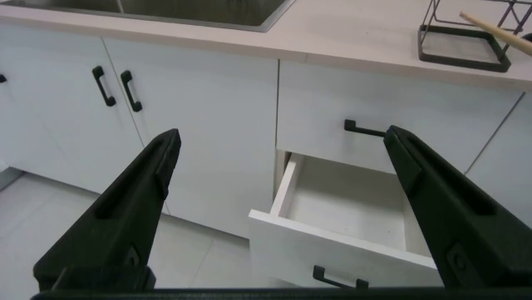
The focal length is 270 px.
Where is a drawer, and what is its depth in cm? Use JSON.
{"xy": [453, 115], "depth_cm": 46.3}
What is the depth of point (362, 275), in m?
0.50
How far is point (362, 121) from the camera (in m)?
0.52
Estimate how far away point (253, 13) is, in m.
0.85
